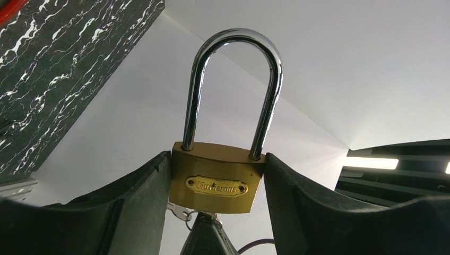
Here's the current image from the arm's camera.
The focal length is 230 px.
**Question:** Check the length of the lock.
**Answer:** 104 millimeters.

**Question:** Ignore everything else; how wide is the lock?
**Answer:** 48 millimeters.

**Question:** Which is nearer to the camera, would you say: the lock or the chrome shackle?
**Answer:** The chrome shackle.

